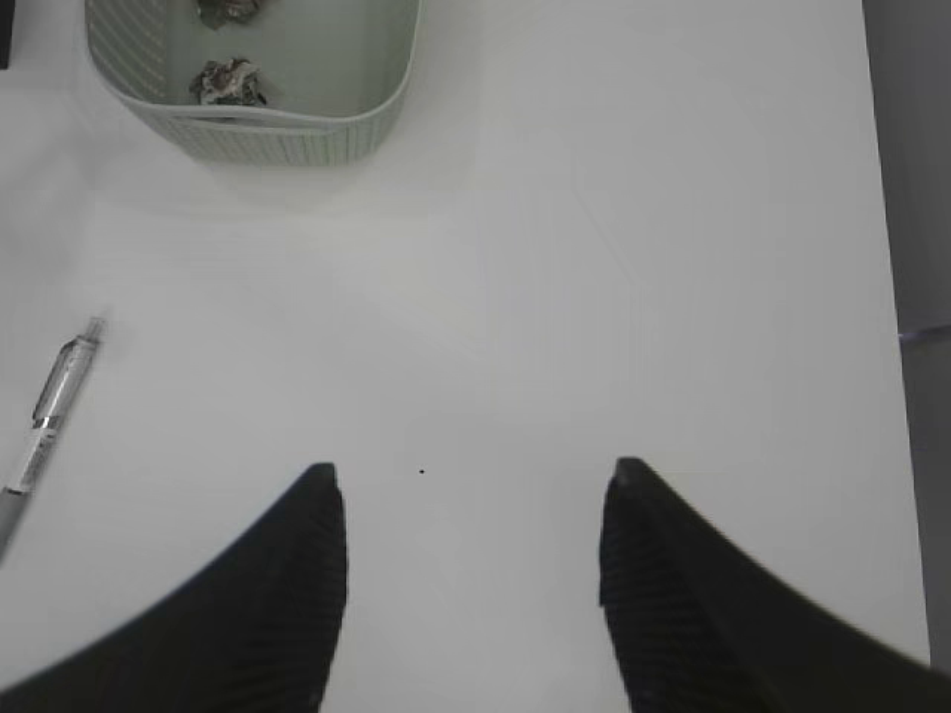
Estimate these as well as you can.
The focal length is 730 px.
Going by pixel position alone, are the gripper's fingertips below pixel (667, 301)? Yes.
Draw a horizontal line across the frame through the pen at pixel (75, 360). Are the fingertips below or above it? Below.
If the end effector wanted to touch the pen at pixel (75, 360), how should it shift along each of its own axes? Left 21.0 centimetres, down 10.7 centimetres, forward 26.0 centimetres.
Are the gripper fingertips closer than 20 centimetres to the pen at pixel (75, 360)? No.
